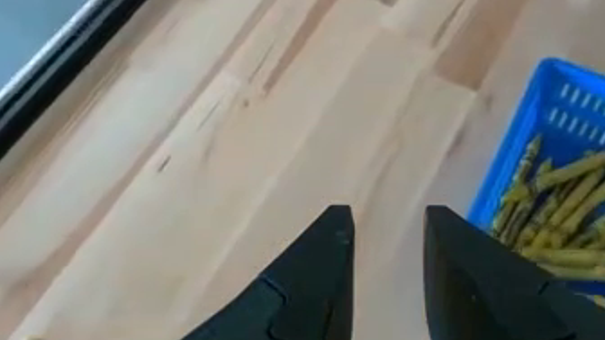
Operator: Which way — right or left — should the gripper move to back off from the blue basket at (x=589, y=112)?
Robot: left
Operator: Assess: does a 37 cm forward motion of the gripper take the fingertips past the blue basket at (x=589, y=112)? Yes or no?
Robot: yes
